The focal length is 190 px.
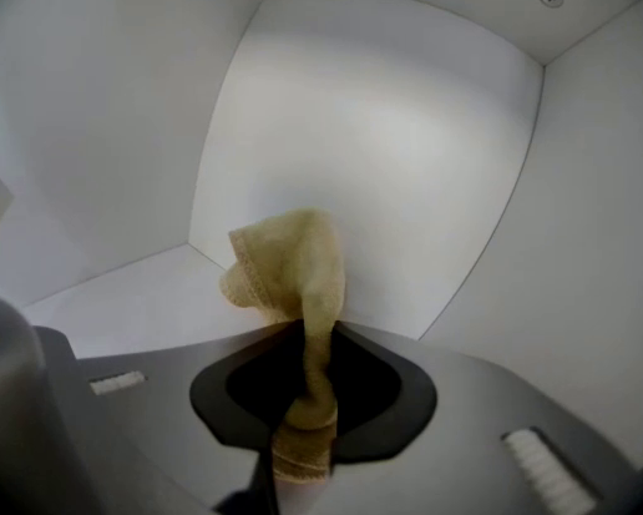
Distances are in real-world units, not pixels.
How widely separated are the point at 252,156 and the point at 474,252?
19.0cm

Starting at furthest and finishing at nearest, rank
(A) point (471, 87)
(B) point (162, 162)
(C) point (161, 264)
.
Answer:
(C) point (161, 264) > (B) point (162, 162) > (A) point (471, 87)

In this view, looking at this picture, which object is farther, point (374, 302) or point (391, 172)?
point (374, 302)

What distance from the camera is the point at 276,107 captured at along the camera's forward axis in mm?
118

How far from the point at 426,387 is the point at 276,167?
0.16 metres

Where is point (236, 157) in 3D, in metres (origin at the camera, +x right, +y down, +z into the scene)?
(-0.076, -0.086, 0.143)

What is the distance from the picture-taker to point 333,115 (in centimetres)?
11.0

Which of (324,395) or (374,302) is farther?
(374,302)

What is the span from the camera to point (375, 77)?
3.59 inches

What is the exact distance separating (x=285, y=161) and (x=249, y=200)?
48 mm

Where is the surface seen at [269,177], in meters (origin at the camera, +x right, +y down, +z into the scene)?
(-0.042, -0.064, 0.141)

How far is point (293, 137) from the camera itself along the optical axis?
124 mm

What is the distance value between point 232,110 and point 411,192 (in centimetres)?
16.6

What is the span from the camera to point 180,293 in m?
0.14

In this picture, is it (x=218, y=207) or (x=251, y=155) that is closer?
(x=251, y=155)

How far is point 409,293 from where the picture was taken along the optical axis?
0.14 meters

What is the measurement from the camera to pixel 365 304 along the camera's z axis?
0.16 meters

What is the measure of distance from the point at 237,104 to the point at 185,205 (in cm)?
11.2

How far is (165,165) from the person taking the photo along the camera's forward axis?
0.12 m

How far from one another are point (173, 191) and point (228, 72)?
0.12m

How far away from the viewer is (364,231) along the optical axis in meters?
0.13

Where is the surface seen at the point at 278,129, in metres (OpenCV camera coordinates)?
(-0.034, -0.099, 0.124)

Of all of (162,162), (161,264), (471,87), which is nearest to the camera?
(471,87)
